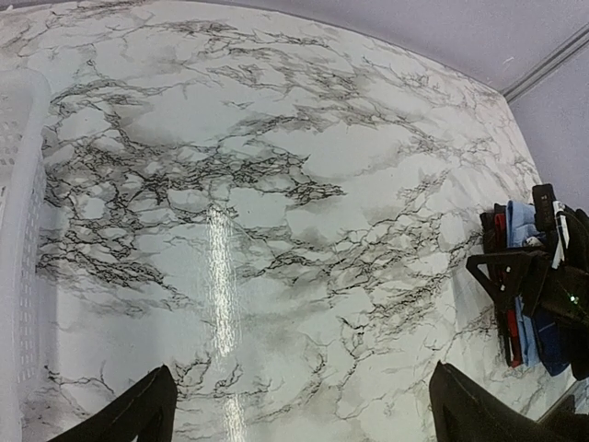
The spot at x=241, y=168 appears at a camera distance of 30.1 centimeters.
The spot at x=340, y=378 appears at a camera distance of 26.6 centimeters.
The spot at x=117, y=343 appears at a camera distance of 21.0 centimeters.
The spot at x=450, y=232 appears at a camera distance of 38.0 centimeters.
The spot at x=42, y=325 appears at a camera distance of 18.8 centimeters.
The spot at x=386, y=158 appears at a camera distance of 37.8 centimeters.
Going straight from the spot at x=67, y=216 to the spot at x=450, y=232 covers 43.6 centimeters.
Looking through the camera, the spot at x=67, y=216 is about 22.4 centimeters away.
